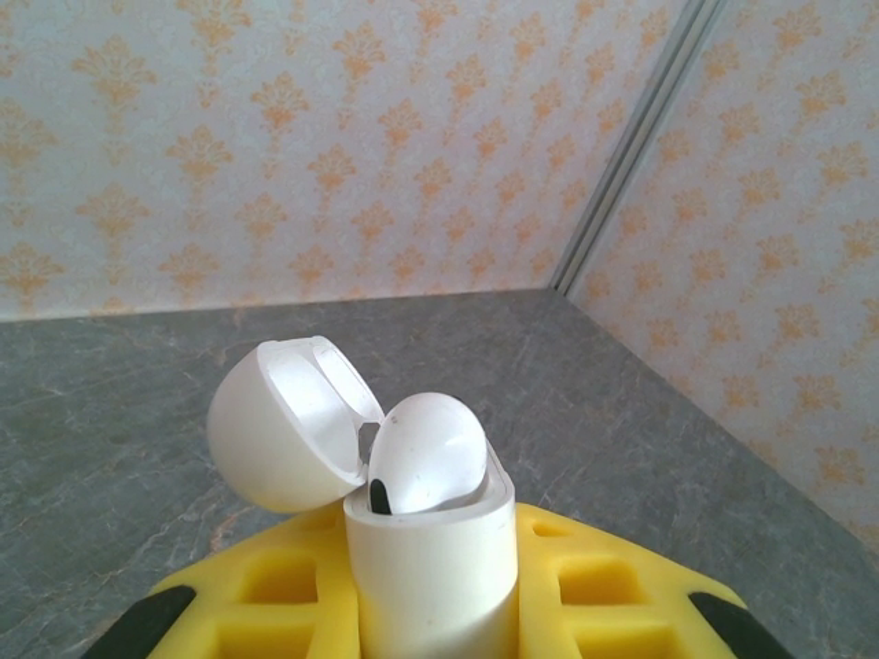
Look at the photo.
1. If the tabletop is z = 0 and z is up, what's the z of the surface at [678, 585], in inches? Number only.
12.3
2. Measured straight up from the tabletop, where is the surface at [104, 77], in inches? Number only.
8.5
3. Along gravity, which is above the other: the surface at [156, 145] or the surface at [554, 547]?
surface at [554, 547]
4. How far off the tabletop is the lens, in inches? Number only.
14.1
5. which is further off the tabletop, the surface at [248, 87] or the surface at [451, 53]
surface at [451, 53]
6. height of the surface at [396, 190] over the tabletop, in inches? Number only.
5.5
